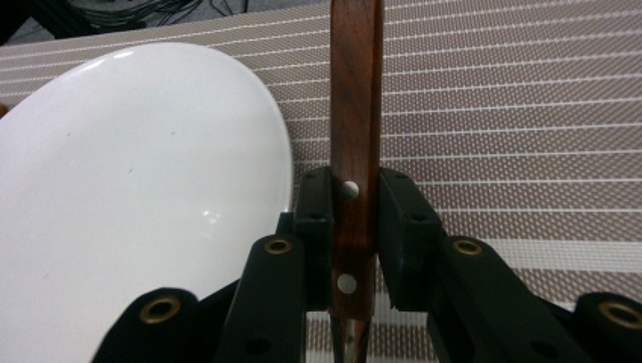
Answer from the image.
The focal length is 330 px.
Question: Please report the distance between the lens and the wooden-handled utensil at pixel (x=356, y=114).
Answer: roughly 0.090 metres

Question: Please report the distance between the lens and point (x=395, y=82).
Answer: roughly 0.172 metres

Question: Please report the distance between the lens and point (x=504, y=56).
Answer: roughly 0.165 metres

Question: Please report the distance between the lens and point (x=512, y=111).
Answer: roughly 0.152 metres

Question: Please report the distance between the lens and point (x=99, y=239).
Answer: roughly 0.166 metres

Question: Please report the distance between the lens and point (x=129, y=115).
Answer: roughly 0.195 metres

